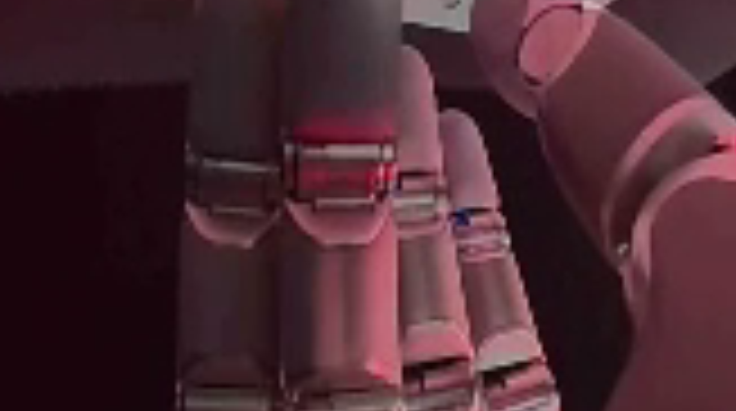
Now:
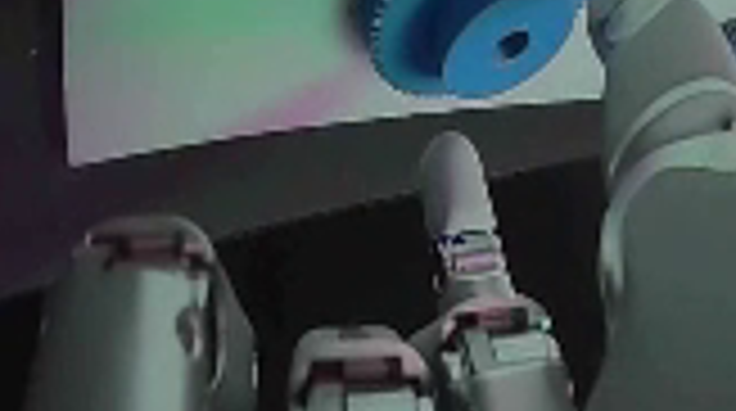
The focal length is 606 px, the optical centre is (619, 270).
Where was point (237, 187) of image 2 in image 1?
out of view
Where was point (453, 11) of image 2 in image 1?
out of view
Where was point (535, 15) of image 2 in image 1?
out of view
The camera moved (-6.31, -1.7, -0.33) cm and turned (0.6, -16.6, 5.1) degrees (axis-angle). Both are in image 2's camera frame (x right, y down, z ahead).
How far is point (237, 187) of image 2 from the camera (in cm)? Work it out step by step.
In image 1: out of view, so can't triangulate
Depth ~ 16.6 cm
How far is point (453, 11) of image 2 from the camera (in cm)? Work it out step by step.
In image 1: out of view, so can't triangulate
Depth ~ 12.5 cm
